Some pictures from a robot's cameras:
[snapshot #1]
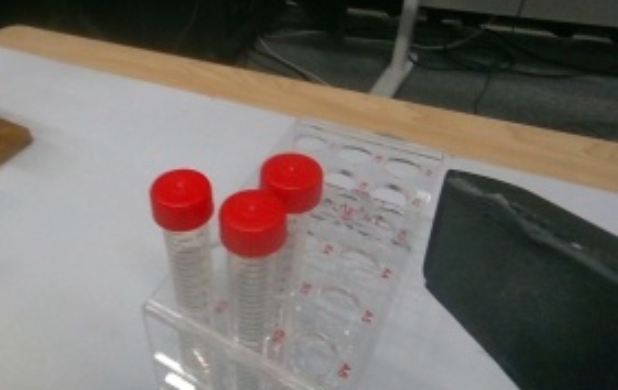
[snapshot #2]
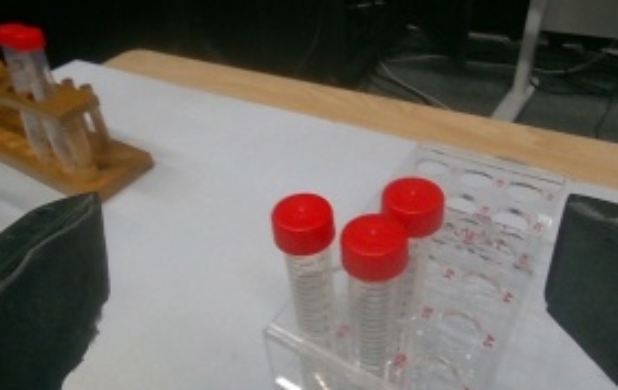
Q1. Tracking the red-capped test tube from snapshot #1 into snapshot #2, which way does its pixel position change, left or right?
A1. right

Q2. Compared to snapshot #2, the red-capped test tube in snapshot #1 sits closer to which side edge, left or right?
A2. left

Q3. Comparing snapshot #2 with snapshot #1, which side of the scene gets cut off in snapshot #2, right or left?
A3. right

